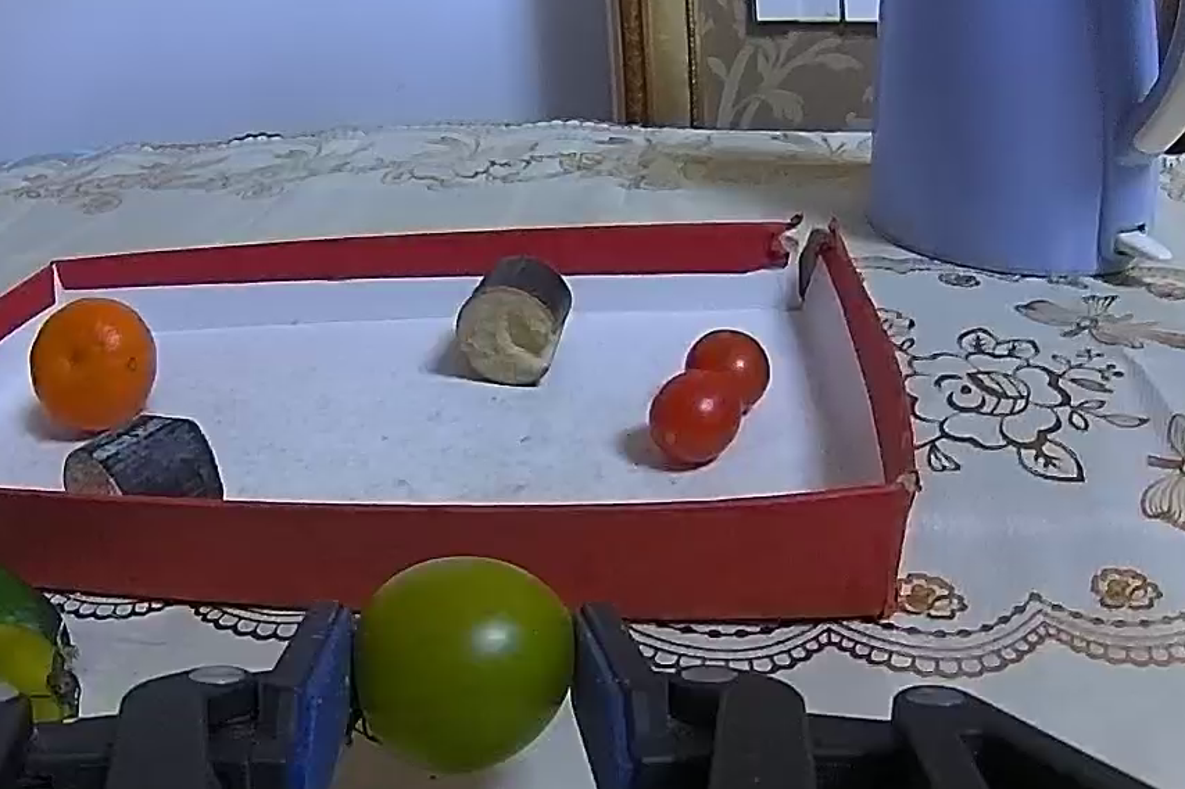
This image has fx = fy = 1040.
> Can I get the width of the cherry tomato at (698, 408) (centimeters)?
Width-wise, the cherry tomato at (698, 408) comes in at 2.6 centimeters.
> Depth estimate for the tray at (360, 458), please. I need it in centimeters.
The camera is separated from the tray at (360, 458) by 31.9 centimeters.
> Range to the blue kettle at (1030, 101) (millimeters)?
The camera sees the blue kettle at (1030, 101) at a depth of 390 millimeters.
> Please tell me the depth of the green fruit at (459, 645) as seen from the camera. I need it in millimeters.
The distance from the camera to the green fruit at (459, 645) is 132 millimeters.
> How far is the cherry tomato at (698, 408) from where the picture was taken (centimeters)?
The range from the camera to the cherry tomato at (698, 408) is 28.7 centimeters.
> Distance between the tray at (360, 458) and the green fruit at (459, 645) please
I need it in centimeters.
The vector from the tray at (360, 458) to the green fruit at (459, 645) has a length of 19.0 centimeters.
